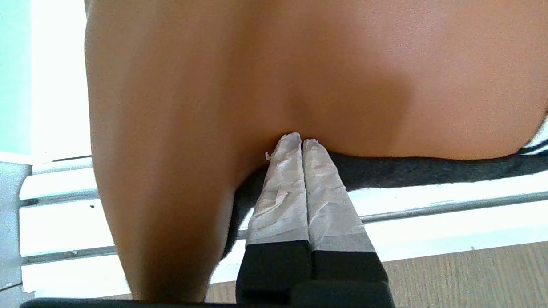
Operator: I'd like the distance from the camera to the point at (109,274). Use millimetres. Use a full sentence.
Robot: From the lens, the point at (109,274) is about 201mm away.
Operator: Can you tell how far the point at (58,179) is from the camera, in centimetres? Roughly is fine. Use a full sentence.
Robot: The camera sees the point at (58,179) at a depth of 21cm.
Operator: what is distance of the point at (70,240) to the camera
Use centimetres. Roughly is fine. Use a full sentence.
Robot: Seen from the camera, the point at (70,240) lies at a depth of 20cm.
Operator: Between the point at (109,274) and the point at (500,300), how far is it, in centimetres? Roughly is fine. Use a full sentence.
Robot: The real-world distance between the point at (500,300) and the point at (109,274) is approximately 32cm.
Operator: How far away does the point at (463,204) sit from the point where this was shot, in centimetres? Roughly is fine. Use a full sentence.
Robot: The depth of the point at (463,204) is 20cm.
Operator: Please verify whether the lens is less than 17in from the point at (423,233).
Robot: Yes
